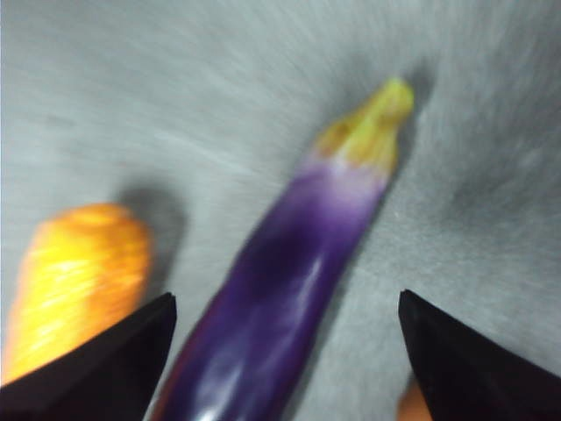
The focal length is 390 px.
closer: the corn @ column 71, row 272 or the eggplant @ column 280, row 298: eggplant
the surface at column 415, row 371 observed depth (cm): 11.0
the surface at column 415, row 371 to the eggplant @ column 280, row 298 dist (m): 0.046
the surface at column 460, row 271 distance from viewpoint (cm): 16.4
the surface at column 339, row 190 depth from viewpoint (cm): 13.8
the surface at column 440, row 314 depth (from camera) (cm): 10.3
